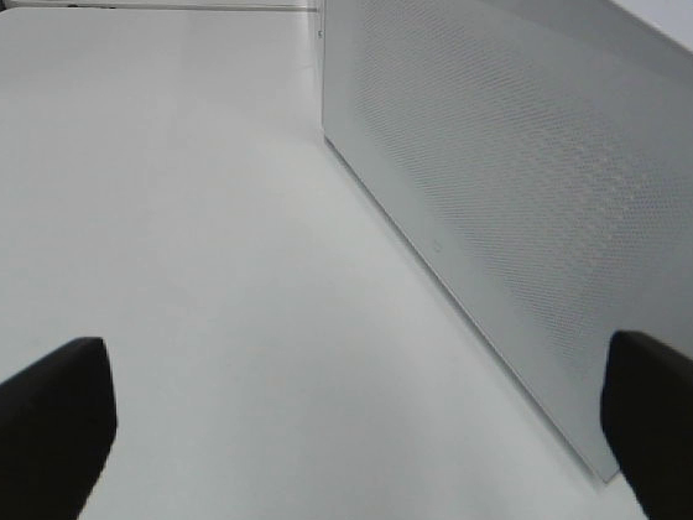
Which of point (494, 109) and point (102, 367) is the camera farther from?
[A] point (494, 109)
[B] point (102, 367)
A
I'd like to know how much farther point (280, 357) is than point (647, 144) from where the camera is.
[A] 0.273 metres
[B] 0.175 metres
B
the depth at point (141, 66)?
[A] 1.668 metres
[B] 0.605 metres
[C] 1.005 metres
B
